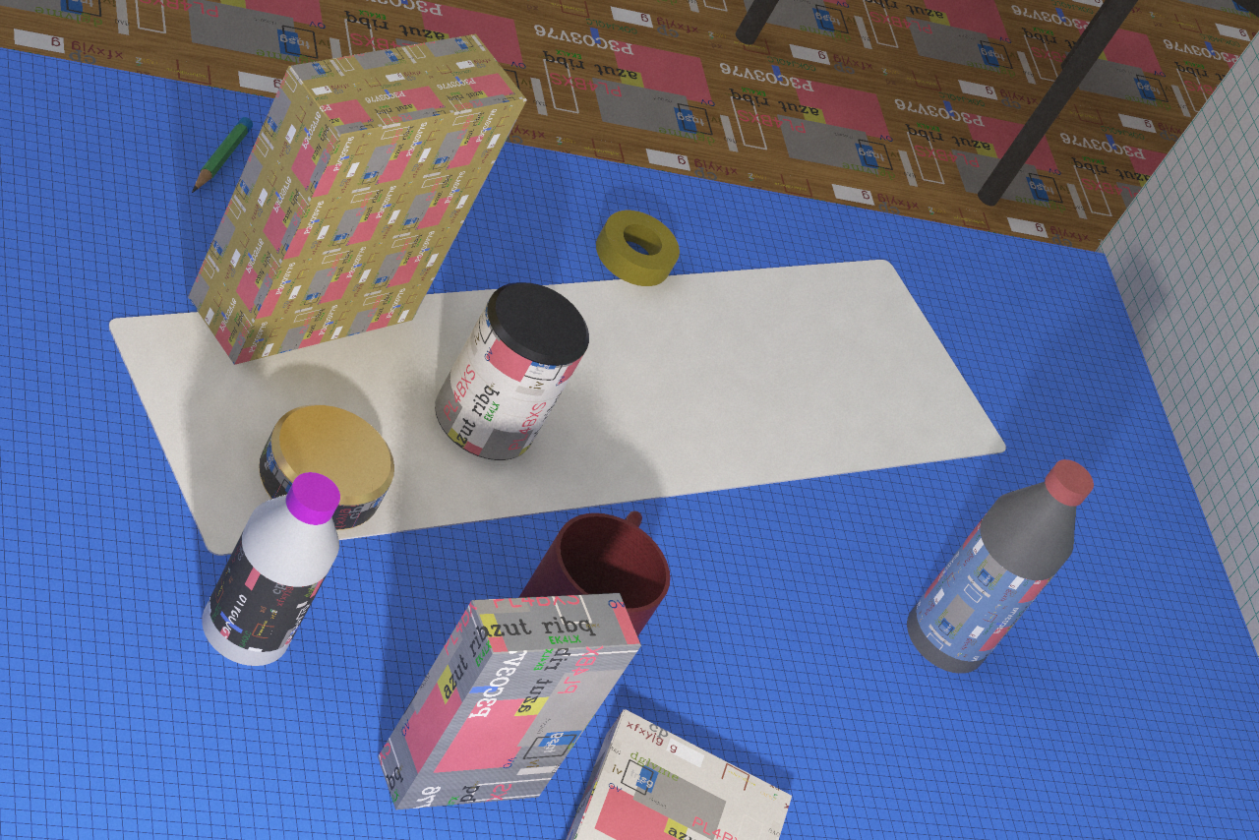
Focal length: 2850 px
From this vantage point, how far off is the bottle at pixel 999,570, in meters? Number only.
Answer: 1.95
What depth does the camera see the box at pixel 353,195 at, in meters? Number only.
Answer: 1.85
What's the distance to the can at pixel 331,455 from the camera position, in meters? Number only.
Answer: 1.86
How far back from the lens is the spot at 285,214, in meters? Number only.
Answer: 1.85
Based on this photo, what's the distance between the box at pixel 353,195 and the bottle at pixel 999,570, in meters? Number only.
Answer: 0.51
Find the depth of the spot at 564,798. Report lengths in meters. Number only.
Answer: 1.80
